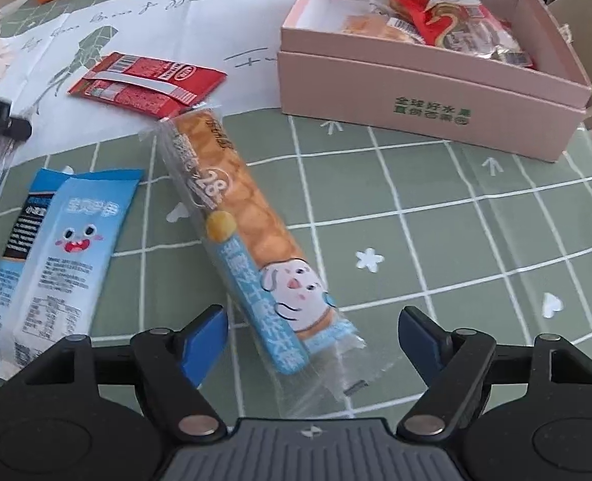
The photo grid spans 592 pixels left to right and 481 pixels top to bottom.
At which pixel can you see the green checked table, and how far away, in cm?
[461, 236], 19.9 cm

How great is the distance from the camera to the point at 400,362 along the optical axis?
16.9 cm

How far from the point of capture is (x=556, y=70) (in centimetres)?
21.1

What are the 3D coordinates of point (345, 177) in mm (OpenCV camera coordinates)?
(29, -37, 222)

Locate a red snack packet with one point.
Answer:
(148,84)

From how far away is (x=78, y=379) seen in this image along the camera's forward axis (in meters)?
0.07

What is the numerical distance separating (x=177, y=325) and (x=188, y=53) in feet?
0.79

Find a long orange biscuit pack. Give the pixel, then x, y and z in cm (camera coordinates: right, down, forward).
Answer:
[245, 241], at (-2.2, 0.1, 16.6)

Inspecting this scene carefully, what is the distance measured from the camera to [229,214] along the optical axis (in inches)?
6.75

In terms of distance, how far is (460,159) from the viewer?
0.23 meters

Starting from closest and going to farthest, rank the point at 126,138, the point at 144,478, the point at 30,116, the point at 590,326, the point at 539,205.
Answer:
the point at 144,478 → the point at 590,326 → the point at 539,205 → the point at 126,138 → the point at 30,116

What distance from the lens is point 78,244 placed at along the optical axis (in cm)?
19.1

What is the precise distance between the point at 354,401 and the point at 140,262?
0.436 ft

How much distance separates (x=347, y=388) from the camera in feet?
0.47

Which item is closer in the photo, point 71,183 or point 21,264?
point 21,264

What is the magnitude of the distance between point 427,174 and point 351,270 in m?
0.08

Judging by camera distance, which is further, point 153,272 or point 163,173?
point 163,173

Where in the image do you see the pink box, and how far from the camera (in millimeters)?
(430,102), 211 millimeters

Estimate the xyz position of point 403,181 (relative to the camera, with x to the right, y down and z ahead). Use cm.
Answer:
(6.4, -3.5, 21.9)

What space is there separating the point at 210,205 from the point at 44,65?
12.96 inches

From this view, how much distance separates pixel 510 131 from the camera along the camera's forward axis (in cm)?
21.1

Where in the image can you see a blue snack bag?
(55, 256)
